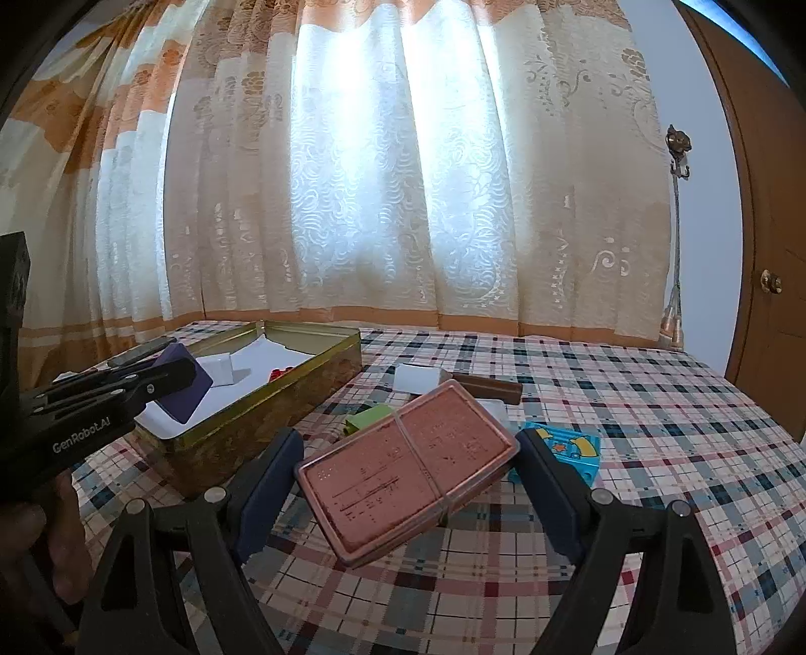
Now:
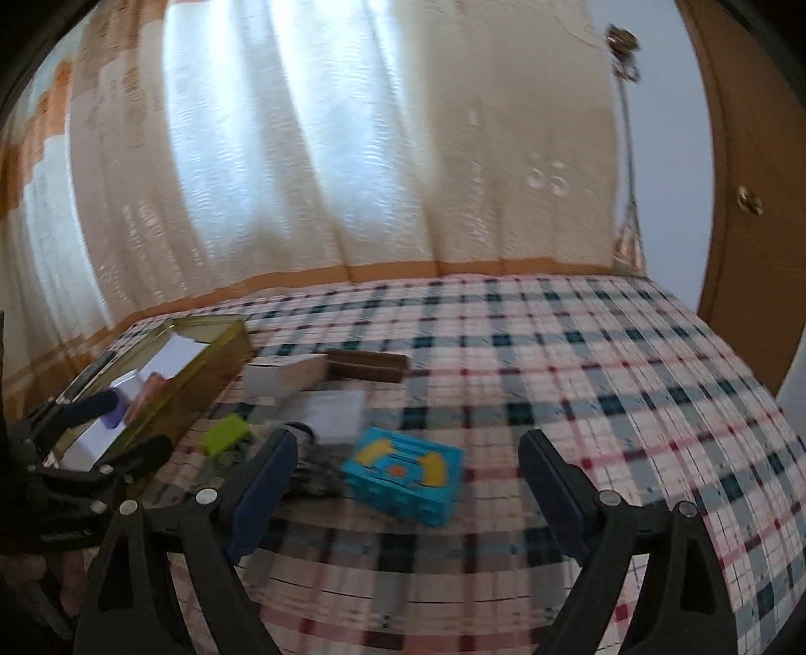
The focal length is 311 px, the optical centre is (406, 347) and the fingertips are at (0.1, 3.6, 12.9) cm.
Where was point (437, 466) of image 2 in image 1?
[587, 445]
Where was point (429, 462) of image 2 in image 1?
[580, 443]
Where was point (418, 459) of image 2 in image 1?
[572, 441]
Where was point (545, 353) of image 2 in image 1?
[620, 396]
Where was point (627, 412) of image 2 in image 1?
[685, 435]
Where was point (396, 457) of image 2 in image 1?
[554, 439]
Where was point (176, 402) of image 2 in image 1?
[298, 388]
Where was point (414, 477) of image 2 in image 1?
[572, 451]
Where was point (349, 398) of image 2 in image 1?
[490, 404]
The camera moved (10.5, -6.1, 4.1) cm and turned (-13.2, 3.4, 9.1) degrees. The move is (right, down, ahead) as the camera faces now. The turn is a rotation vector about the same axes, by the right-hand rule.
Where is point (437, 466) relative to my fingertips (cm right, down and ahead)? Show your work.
In image 1: (587, 445)
Lens distortion: too large to triangulate
Estimated depth ≈ 16.2 cm
Right of the camera ≈ 1.7 cm
Down from the camera ≈ 6.6 cm
From the fingertips = (right, down, depth) − fingertips = (1.7, 6.6, 16.2) − (0.1, 3.6, 12.9) = (1.6, 3.0, 3.3) cm
Between the fingers? no
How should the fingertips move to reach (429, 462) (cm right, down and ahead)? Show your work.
In image 1: (580, 443)
Lens distortion: too large to triangulate
Estimated depth ≈ 16.5 cm
Right of the camera ≈ 1.2 cm
Down from the camera ≈ 6.4 cm
From the fingertips = (right, down, depth) − fingertips = (1.2, 6.4, 16.5) − (0.1, 3.6, 12.9) = (1.1, 2.8, 3.6) cm
Between the fingers? no
